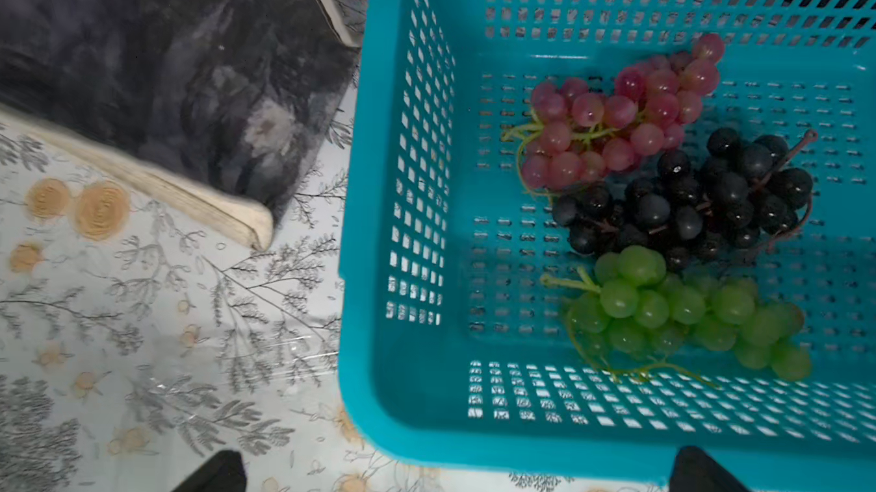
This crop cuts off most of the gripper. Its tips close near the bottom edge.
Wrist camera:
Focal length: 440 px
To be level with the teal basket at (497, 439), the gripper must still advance two inches.
